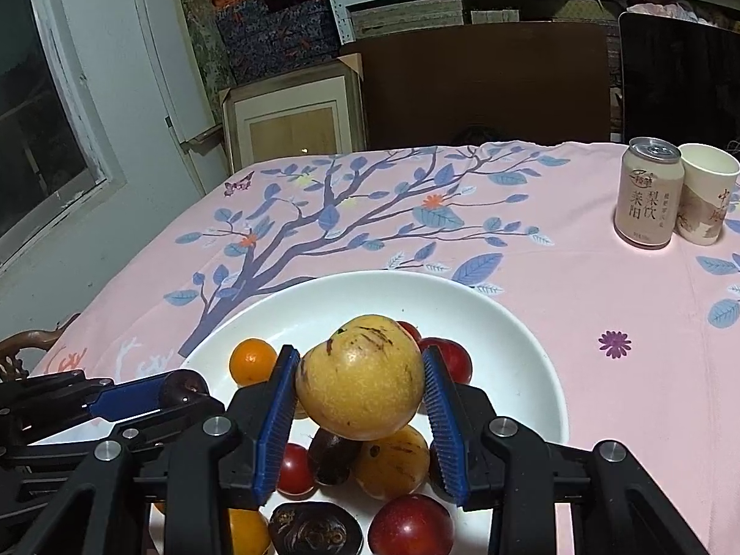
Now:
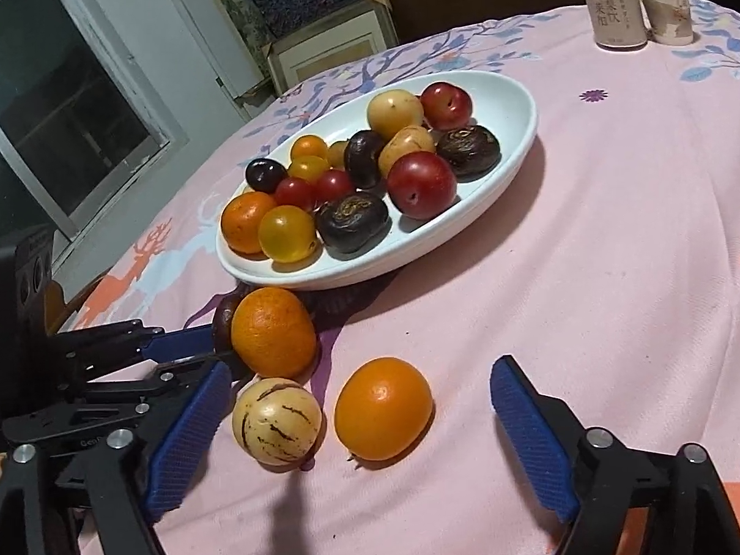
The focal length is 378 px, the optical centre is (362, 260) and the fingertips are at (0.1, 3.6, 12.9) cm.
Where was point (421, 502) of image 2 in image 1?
out of view
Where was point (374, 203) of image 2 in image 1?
[346, 536]
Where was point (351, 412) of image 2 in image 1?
out of view
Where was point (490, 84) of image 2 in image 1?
[498, 324]
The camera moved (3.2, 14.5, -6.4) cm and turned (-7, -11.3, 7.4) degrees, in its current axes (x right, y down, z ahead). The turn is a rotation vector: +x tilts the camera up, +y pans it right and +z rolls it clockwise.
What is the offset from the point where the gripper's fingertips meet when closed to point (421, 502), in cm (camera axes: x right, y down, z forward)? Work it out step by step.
Match in image 1: out of view, so can't triangulate
Depth: about 11.6 cm
Right of the camera: about 2.2 cm
Down from the camera: about 8.8 cm
Offset = (right, down, depth) - fingertips = (2.2, 8.8, 11.6) - (0.1, 3.6, 12.9) = (2.1, 5.2, -1.3) cm
Between the fingers? no
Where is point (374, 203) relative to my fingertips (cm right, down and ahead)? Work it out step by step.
Match in image 1: (346, 536)
Lens distortion: too large to triangulate
Depth: about 22.2 cm
Right of the camera = (x - centre x) * depth / focal length = (374 - 362) * 22.2 / 378 = 0.7 cm
Down from the camera = (y - centre y) * depth / focal length = (203 - 260) * 22.2 / 378 = -3.3 cm
Offset = (right, down, depth) - fingertips = (0.7, -3.3, 22.2) - (0.1, 3.6, 12.9) = (0.6, -6.9, 9.3) cm
Between the fingers? no
